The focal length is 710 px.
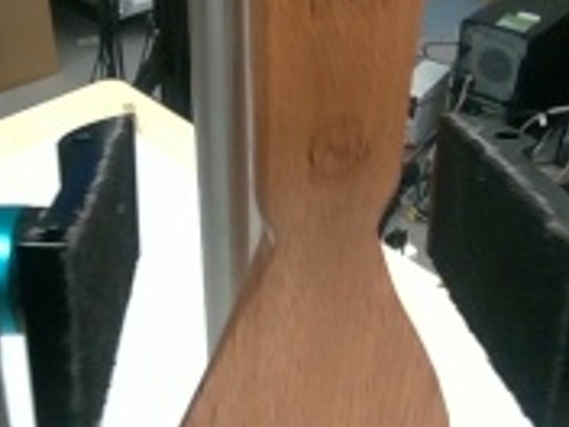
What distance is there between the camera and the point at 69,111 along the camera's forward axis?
74.3cm

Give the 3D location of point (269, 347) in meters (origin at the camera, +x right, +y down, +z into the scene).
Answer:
(-0.003, 0.024, 0.131)

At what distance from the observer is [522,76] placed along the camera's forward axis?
1643 mm

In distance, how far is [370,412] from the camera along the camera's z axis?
0.145 m

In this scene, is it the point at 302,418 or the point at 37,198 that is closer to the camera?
the point at 302,418

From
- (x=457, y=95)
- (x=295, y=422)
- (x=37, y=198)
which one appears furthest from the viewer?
(x=457, y=95)

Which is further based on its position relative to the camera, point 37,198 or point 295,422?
point 37,198

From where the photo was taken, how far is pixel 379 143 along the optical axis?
110 millimetres

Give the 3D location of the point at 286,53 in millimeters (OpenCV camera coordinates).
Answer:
(0, -24, 103)

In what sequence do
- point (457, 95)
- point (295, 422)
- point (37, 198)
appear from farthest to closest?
point (457, 95), point (37, 198), point (295, 422)

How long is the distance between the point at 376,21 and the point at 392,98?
1.2cm

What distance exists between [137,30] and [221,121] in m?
2.275

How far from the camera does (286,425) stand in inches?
5.50

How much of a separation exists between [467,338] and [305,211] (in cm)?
41.6

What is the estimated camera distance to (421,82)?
5.923 ft

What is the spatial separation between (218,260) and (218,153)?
0.035 meters

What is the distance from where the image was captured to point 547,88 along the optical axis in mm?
1751

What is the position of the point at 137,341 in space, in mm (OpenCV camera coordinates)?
(-103, 88, 491)

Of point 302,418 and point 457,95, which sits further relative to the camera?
point 457,95

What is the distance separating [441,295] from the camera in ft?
1.765

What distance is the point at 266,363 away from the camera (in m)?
0.132

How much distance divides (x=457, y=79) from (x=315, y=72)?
1.723 metres
